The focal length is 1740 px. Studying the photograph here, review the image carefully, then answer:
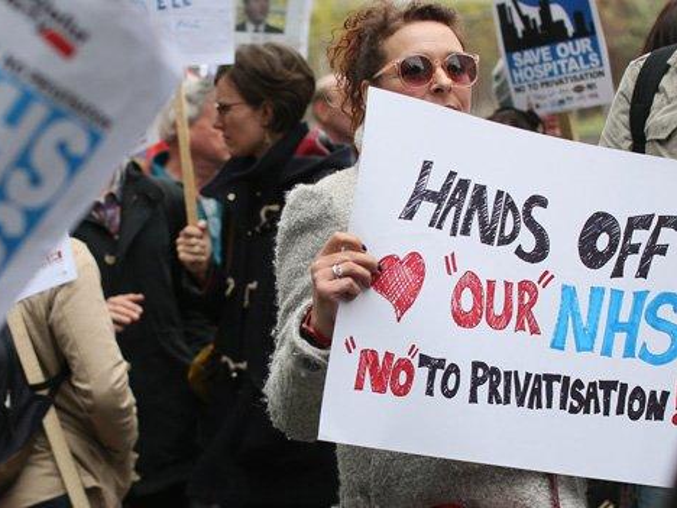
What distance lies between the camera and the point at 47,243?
84.0 inches

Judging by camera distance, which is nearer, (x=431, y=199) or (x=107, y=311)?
(x=431, y=199)

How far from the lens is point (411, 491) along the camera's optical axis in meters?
3.46

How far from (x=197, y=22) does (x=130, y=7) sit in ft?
15.1

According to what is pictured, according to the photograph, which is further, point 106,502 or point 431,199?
point 106,502

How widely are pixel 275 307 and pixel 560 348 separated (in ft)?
8.64

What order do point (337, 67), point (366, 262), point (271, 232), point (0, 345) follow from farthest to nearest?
1. point (271, 232)
2. point (0, 345)
3. point (337, 67)
4. point (366, 262)

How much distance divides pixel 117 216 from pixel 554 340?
414cm

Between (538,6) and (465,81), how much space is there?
2841 millimetres

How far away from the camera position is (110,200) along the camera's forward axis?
7.36 m

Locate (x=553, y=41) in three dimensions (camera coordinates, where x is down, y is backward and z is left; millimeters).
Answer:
(-807, -6578, -815)

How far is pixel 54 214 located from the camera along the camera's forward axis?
6.97ft

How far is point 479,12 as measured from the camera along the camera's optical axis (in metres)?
14.5

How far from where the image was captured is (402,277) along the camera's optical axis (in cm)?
340

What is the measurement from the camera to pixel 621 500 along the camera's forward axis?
4544mm

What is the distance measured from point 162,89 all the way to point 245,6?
613 centimetres

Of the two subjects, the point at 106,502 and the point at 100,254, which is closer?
the point at 106,502

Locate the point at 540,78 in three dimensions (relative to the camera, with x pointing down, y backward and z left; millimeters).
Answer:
(-670, -6633, -772)

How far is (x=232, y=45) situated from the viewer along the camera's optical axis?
6.57 meters

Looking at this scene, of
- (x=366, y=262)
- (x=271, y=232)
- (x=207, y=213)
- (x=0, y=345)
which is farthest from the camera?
(x=207, y=213)

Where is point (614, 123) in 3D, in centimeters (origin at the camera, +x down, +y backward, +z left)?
(-33, -444, -71)

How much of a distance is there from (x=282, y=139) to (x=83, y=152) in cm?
422

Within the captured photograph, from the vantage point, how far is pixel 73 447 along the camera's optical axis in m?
5.44
